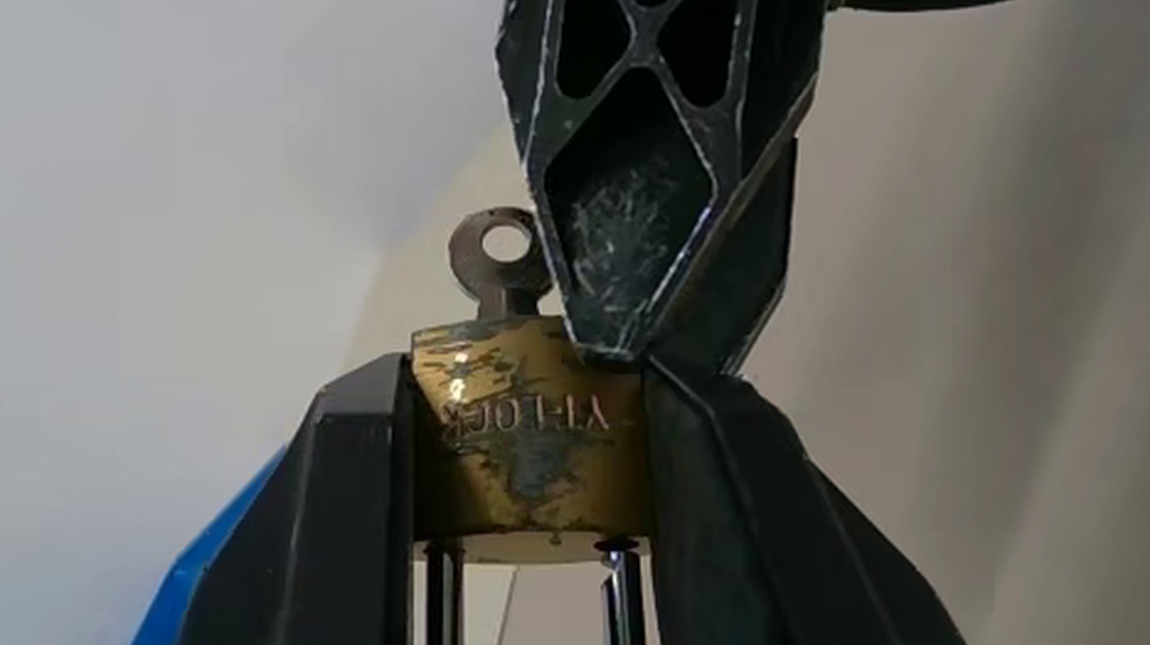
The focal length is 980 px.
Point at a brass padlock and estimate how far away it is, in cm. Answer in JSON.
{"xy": [533, 439], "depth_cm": 8.7}
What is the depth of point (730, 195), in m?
0.083
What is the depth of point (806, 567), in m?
0.064
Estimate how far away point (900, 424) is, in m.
0.210
